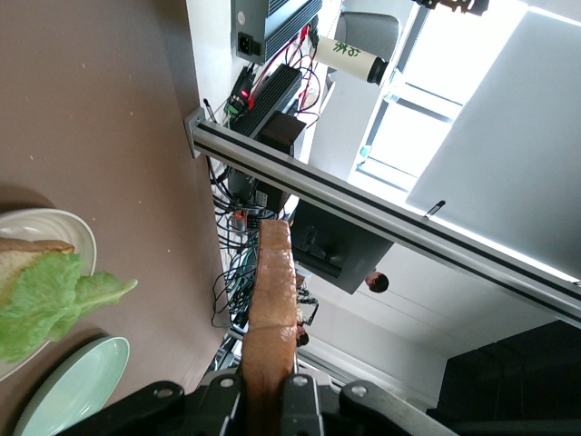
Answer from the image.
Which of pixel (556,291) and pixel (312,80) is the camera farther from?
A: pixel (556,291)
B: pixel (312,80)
B
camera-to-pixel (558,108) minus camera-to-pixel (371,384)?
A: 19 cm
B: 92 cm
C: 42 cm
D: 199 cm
D
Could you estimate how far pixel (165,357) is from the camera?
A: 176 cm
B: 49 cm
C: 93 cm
C
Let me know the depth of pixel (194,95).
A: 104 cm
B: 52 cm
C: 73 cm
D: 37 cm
B
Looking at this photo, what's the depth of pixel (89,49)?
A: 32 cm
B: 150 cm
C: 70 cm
A
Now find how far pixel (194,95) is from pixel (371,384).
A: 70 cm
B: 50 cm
B
